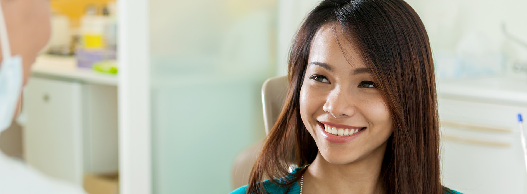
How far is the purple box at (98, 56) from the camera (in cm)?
235.0
